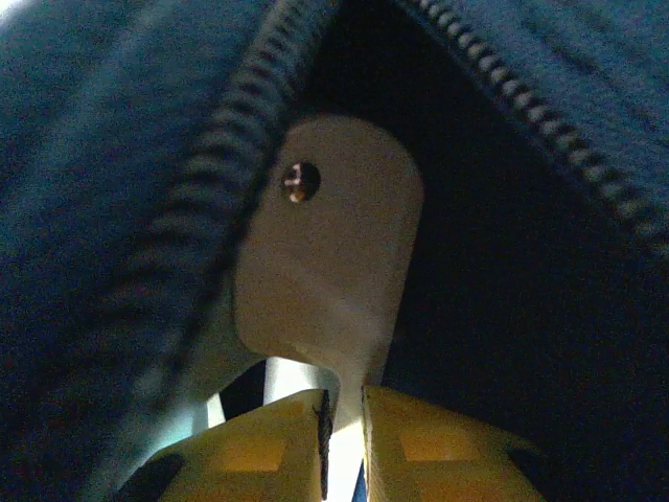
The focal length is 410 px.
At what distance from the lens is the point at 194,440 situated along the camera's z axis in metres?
0.067

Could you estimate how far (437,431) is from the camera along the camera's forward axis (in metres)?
0.070

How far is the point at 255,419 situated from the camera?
74 millimetres

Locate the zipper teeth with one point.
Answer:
[225, 188]

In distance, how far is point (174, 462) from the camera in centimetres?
6.1

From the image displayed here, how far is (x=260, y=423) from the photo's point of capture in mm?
73

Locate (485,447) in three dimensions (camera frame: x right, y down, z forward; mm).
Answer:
(23, 31, 64)

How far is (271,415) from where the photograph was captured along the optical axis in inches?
2.97

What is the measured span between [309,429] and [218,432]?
1.6 centimetres

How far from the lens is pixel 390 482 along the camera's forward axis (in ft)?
0.183

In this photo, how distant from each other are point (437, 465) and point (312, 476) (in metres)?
0.018

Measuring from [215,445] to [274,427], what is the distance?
0.034 feet

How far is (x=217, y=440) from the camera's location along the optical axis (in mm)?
67

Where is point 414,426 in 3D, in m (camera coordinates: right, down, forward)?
(0.013, 0.031, 0.071)
